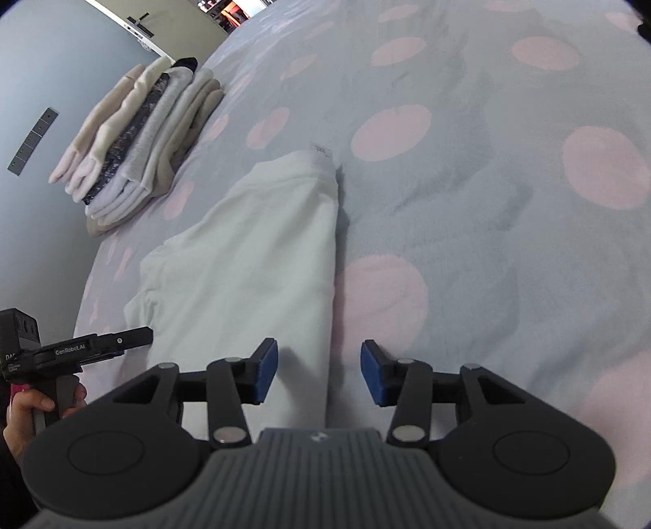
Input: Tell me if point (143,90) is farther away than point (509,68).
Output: yes
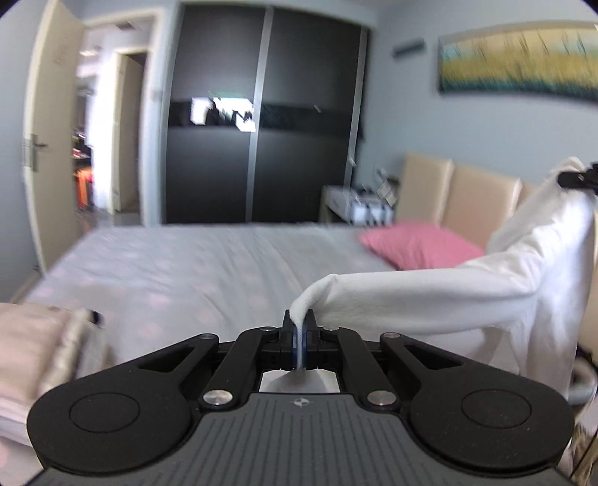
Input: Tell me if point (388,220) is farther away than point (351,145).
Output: no
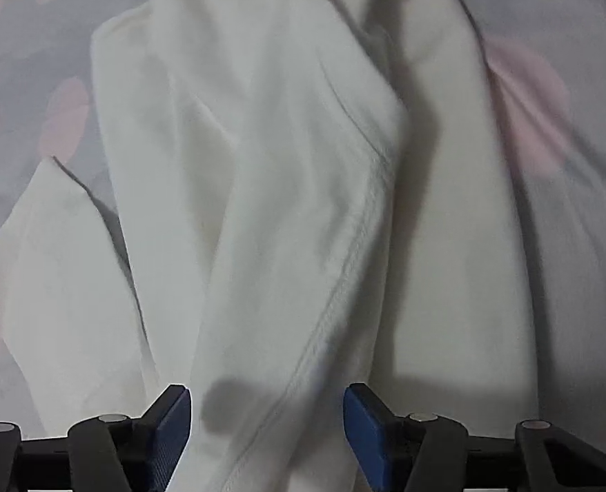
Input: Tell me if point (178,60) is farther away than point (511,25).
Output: yes
